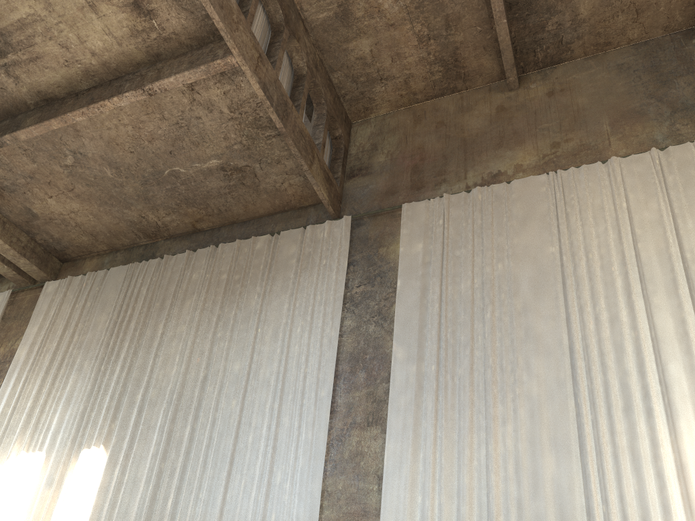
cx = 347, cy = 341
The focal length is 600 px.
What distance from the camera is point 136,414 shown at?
34.3 ft

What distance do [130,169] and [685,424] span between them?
1018 centimetres

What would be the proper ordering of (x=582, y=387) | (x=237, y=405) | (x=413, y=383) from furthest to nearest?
(x=237, y=405) > (x=413, y=383) > (x=582, y=387)

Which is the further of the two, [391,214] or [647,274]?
[391,214]

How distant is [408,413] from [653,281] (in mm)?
3758

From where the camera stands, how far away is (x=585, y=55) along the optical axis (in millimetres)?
10951

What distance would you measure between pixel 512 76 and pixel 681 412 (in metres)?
7.07

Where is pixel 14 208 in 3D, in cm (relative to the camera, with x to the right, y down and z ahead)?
(-710, -283, 1272)

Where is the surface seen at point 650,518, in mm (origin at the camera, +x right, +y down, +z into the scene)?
(3350, 1963, 6594)

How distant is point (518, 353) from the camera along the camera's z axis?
8.25 meters

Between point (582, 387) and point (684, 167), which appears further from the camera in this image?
point (684, 167)

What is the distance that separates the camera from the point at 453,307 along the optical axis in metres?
9.08

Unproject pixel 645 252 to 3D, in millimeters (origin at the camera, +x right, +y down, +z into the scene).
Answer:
(4139, -1230, 8295)

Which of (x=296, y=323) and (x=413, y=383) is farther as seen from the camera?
(x=296, y=323)

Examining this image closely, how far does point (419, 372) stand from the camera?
874 cm

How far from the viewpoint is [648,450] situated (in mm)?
7006

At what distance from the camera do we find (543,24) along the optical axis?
10527 mm

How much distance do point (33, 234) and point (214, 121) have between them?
5889 mm

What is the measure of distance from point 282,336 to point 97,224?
5716 millimetres

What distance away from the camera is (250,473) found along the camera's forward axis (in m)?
8.97

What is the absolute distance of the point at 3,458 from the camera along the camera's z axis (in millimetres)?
11310

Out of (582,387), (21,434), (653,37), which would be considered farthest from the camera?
(21,434)

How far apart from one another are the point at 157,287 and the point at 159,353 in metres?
1.71
